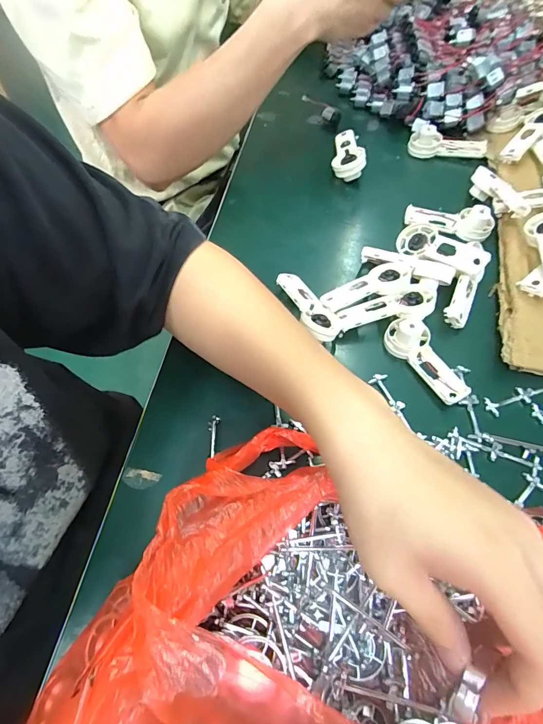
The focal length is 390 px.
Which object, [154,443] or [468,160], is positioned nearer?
[154,443]

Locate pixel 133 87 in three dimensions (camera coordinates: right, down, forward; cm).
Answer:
(-15.5, -30.1, 45.3)

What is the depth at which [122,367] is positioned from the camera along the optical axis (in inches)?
27.20

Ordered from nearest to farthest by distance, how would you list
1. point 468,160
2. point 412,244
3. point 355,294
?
point 355,294 < point 412,244 < point 468,160

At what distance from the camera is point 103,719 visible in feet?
0.565

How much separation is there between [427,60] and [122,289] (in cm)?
52.5

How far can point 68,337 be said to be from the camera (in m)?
0.323

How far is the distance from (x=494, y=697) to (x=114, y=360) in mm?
666

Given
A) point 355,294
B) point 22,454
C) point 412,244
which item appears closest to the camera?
point 22,454

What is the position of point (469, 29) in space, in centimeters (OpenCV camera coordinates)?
(25.0, -41.9, 55.2)

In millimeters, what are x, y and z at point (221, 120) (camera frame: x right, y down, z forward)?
(-61, -280, 484)

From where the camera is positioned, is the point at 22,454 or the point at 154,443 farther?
the point at 154,443

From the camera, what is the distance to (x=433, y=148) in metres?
0.543

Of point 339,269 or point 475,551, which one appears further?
point 339,269

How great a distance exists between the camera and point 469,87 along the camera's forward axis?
54.7cm

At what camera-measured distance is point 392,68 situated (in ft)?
1.917

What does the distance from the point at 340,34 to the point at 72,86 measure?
30.3 cm

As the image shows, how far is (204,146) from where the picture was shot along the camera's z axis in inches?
19.97

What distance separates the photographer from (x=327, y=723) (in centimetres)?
18.5

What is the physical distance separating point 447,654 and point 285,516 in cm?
11.2

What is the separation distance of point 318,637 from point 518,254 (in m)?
0.414

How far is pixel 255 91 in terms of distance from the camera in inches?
18.13

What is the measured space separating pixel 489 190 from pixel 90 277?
44.5 centimetres
